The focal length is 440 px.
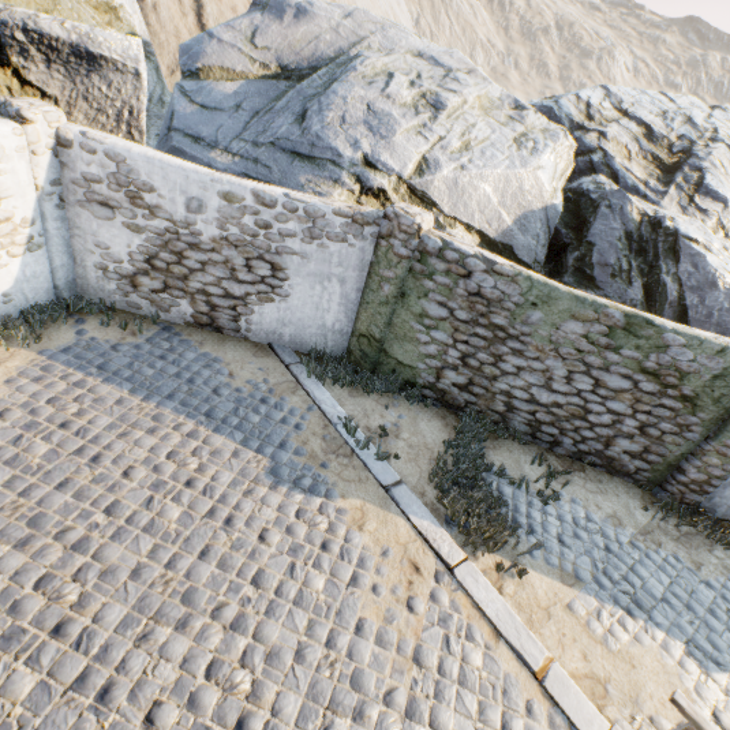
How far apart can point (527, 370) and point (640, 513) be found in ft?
10.4

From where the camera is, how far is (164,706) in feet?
13.0

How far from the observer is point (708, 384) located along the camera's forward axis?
6.81m

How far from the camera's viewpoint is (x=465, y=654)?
4.96 metres

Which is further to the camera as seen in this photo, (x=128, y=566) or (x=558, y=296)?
(x=558, y=296)

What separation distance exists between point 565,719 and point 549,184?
945 cm

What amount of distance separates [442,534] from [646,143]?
1392 centimetres

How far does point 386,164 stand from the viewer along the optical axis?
26.9 feet

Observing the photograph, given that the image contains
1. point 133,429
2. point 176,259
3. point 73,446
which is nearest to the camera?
point 73,446

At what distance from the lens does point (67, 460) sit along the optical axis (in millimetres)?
5682

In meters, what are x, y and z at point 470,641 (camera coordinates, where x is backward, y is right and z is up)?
(-5.08, 1.23, -3.26)

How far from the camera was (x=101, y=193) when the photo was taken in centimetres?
728

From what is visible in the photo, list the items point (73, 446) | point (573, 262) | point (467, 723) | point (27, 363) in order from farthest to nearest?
point (573, 262)
point (27, 363)
point (73, 446)
point (467, 723)

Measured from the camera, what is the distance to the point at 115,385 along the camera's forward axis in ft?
22.7

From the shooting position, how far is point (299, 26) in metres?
11.3

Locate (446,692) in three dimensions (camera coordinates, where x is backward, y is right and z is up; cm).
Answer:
(-460, 87, -350)

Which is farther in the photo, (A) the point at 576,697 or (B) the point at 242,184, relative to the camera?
(B) the point at 242,184

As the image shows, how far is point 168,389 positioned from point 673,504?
8.97m

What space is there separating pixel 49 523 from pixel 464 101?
35.6ft

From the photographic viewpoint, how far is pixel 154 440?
6275 millimetres

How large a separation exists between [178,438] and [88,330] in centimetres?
309

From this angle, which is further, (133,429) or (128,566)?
(133,429)

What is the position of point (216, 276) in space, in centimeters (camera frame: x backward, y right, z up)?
(-801, -272, 161)
